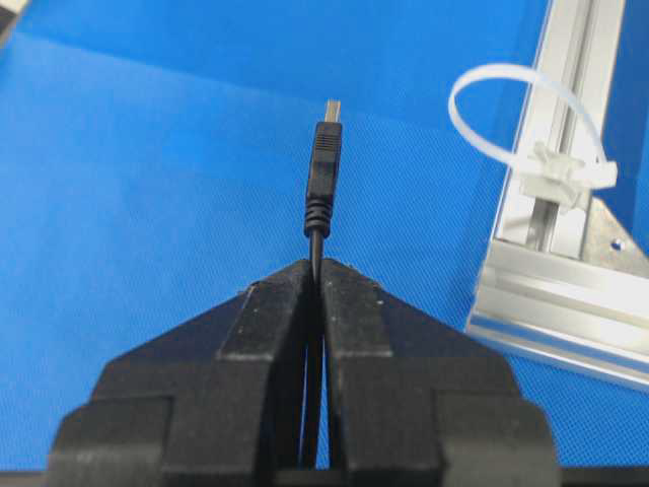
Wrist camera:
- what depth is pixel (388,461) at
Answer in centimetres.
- It's about 6 centimetres away.
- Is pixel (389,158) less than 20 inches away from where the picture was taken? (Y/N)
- Y.
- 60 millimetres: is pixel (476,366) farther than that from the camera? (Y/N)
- Y.
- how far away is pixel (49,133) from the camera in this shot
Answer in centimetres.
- Its depth is about 30 centimetres.
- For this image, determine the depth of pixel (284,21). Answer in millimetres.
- It's roughly 319 millimetres from the lens.
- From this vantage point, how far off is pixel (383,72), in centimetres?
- It's roughly 30 centimetres from the lens.
